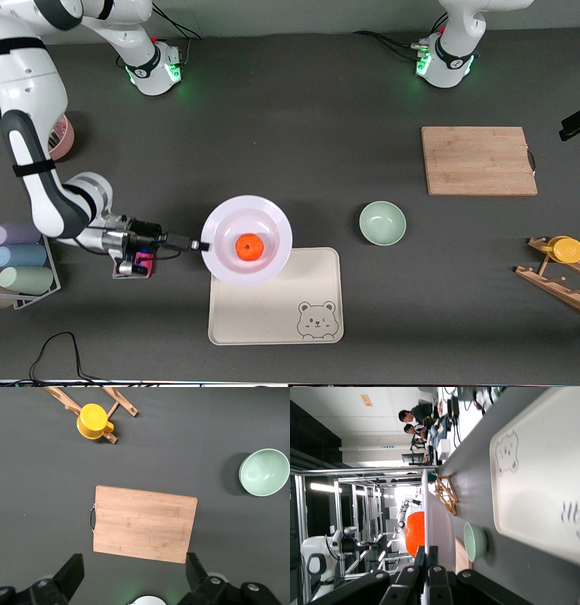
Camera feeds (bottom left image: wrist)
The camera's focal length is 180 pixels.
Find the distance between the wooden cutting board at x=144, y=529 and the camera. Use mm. 593mm
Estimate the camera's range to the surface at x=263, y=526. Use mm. 580mm
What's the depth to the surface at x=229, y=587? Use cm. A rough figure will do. 10cm
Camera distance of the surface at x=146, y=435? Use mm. 536mm
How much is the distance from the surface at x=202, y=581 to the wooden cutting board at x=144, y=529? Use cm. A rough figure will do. 49cm
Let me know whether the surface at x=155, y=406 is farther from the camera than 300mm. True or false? true
